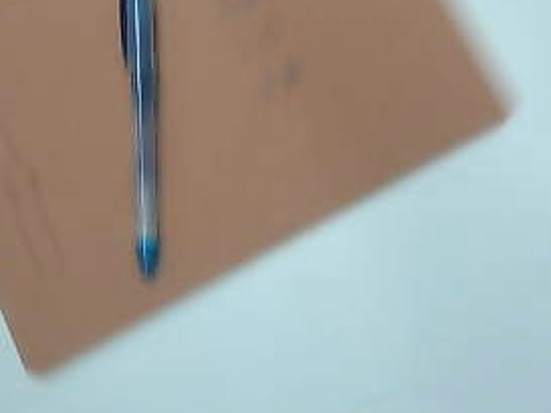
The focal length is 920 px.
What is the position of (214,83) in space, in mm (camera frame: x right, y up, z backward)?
(-28, 58, -426)

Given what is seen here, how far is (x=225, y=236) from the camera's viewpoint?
0.424 meters

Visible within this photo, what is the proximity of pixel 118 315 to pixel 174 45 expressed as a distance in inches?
5.10

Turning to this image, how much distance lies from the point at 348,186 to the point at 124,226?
4.21 inches

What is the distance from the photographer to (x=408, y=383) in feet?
1.348

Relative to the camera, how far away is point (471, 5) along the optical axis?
410 millimetres

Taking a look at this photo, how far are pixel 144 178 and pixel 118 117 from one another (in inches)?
1.31

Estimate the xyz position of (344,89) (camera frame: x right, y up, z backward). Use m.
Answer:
(0.031, 0.053, -0.417)

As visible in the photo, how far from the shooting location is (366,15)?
1.363 feet

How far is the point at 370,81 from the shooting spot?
415 millimetres

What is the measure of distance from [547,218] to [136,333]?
0.193 m

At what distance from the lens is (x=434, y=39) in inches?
16.15

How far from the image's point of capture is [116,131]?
434 mm

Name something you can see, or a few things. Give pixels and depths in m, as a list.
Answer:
- pen (142, 115): 0.425 m
- table (467, 335): 0.408 m
- notebook (323, 93): 0.418 m

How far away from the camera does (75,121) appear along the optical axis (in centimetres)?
43.7
